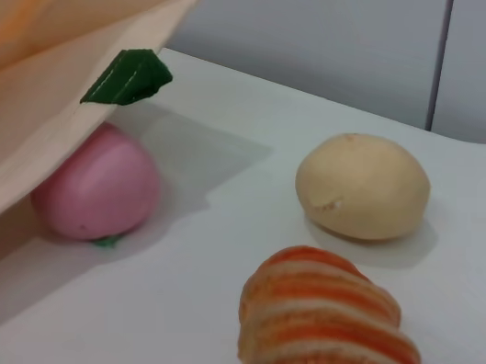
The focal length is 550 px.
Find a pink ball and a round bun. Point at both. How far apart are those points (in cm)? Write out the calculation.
Pink ball: pixel (96, 183), depth ≈ 26.7 cm
Round bun: pixel (362, 185), depth ≈ 26.2 cm
Difference in the image plane ≈ 12.6 cm
Depth difference = 26.7 − 26.2 = 0.5 cm
Total distance = √(difference in the image plane² + depth difference²) = √(12.6² + 0.5²) = 12.6 cm
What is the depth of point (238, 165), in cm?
35.5
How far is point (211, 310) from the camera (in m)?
0.258
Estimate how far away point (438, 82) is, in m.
0.403
